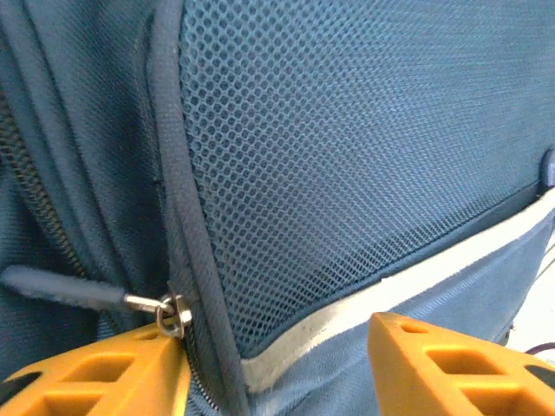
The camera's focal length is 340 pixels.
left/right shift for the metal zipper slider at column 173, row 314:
left: 2.3 cm
